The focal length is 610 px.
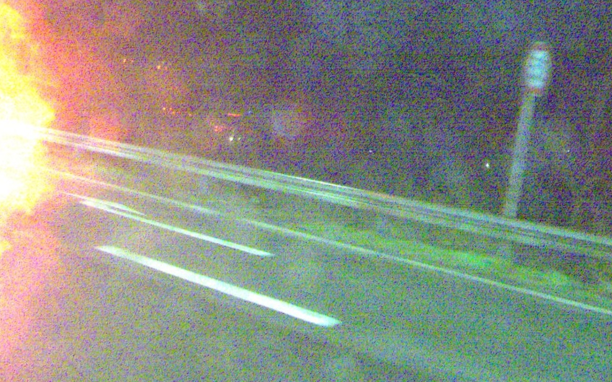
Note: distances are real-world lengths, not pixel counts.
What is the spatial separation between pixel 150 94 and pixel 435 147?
393 inches

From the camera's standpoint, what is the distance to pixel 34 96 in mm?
22663

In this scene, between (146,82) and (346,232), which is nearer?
(346,232)

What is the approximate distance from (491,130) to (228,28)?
10.5 metres

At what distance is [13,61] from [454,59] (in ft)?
51.3

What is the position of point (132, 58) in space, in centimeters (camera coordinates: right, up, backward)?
(-580, 435, -2139)

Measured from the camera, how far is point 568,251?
773 cm

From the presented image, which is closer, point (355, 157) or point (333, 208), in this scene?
point (333, 208)

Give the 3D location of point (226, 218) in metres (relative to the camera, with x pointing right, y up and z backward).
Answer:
(-1.31, -0.43, -10.61)

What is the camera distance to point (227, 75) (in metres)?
21.1

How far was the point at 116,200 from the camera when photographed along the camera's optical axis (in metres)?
10.7

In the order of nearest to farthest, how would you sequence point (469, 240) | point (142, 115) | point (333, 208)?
point (469, 240) → point (333, 208) → point (142, 115)

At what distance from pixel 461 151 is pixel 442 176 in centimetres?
75

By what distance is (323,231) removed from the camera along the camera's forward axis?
31.7 ft

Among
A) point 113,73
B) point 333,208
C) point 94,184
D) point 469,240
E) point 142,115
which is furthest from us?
point 113,73

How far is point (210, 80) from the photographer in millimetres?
20481

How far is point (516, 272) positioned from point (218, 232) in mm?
4258

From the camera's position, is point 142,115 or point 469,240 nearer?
point 469,240

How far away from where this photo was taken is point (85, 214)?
919 cm

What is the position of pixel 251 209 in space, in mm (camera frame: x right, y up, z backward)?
(-929, -303, -11042)

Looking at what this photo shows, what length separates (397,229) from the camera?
34.3ft

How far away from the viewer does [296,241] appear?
966cm

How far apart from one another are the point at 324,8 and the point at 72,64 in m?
13.6
